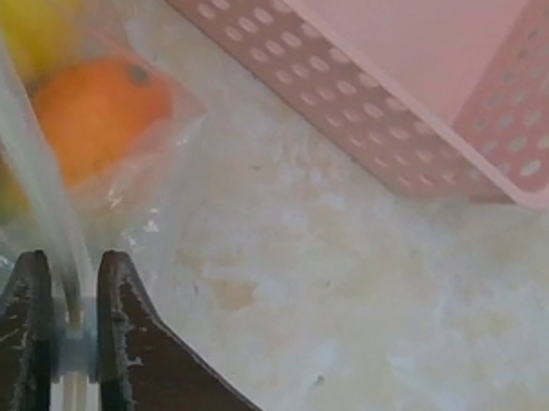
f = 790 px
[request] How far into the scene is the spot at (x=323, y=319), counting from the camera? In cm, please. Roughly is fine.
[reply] 38 centimetres
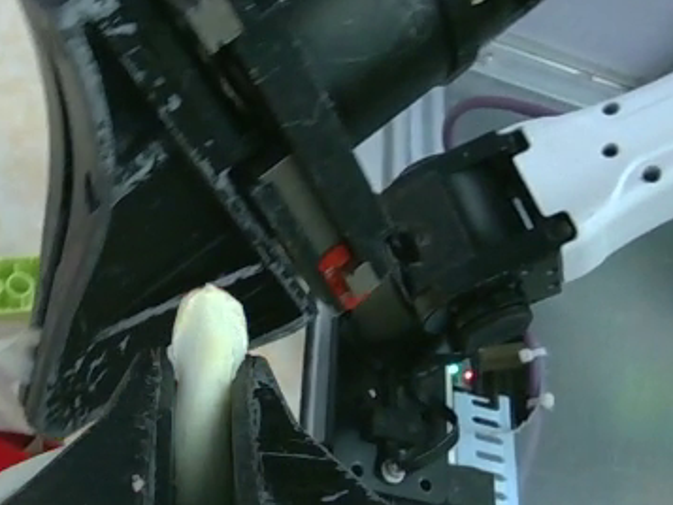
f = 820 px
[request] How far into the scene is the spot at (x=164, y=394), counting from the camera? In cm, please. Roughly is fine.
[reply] 12 centimetres
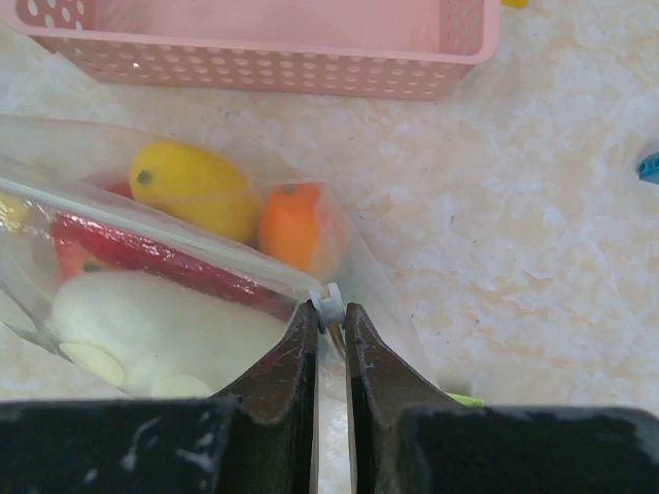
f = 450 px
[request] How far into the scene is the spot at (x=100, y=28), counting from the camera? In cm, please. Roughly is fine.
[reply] 34 centimetres
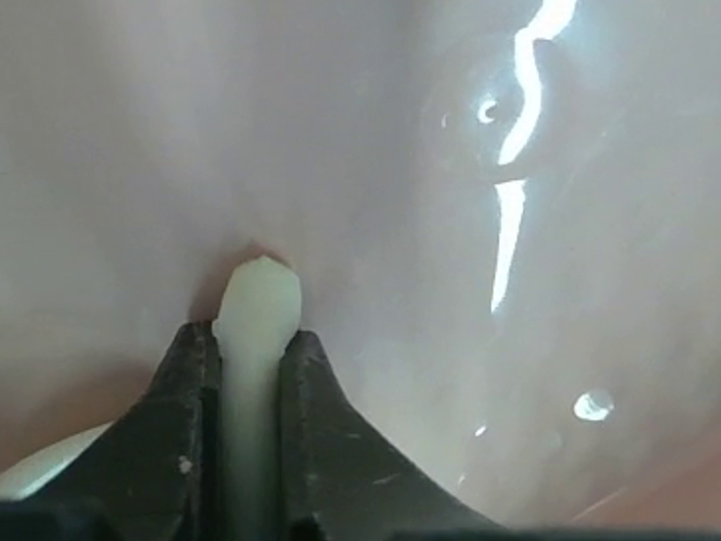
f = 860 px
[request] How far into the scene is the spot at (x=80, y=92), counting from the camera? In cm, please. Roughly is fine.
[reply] 12 centimetres
